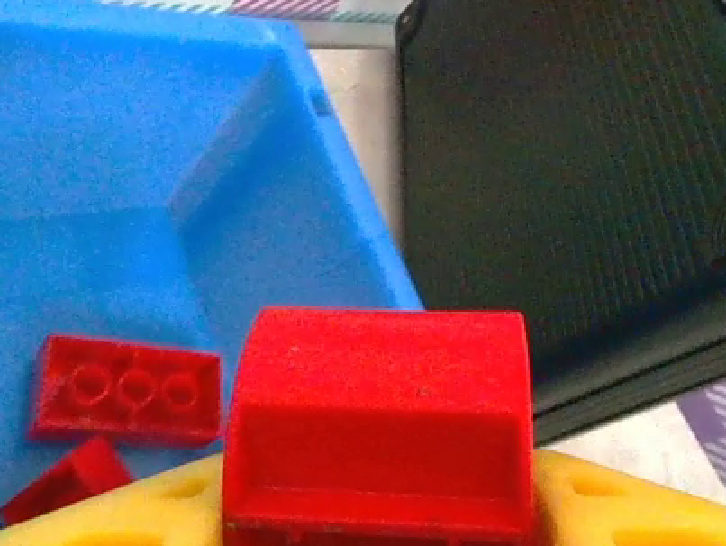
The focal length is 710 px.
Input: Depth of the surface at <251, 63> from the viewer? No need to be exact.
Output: 25 cm
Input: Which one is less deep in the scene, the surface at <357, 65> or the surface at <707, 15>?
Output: The surface at <707, 15>
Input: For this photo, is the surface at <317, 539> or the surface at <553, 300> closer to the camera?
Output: The surface at <317, 539>
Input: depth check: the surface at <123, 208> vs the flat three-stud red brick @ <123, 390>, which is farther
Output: The surface at <123, 208>
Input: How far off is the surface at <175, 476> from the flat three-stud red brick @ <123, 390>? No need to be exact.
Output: 18 cm
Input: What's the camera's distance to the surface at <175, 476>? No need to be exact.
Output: 8 cm
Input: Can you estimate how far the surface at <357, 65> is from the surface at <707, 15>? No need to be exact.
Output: 25 cm
